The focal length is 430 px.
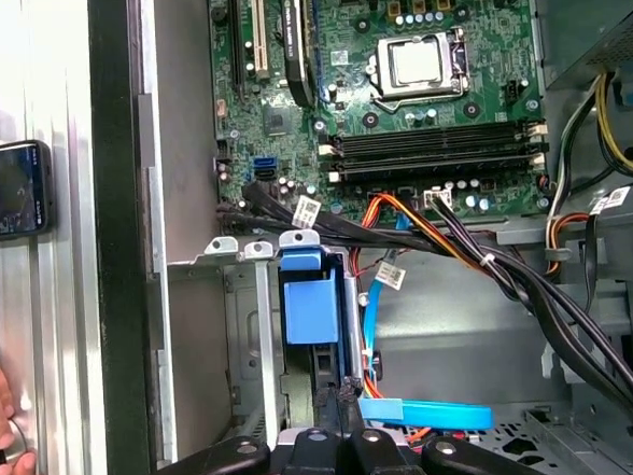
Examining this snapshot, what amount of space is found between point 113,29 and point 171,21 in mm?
85

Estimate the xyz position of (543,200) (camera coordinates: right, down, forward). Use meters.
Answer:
(0.165, -0.027, 0.310)

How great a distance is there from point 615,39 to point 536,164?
84 mm

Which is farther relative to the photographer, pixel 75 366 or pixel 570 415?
pixel 75 366

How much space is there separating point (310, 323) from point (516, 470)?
98 millimetres

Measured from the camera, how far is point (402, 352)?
33.0 centimetres

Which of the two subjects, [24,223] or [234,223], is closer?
[234,223]

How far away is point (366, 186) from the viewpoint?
1.043ft

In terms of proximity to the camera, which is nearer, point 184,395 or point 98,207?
point 98,207

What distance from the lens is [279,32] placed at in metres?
0.330

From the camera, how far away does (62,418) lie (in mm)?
353

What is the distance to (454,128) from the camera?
1.030 ft

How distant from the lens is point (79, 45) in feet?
1.219

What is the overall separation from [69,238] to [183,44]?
0.652ft

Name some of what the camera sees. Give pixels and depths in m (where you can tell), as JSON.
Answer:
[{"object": "motherboard", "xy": [396, 74], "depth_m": 0.322}, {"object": "disk", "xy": [310, 310], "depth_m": 0.180}, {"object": "light-blue cable", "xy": [428, 414]}]

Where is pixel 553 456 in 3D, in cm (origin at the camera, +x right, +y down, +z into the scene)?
(14.4, 13.2, 25.7)

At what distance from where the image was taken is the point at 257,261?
18.6 centimetres

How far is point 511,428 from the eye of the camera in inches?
11.89
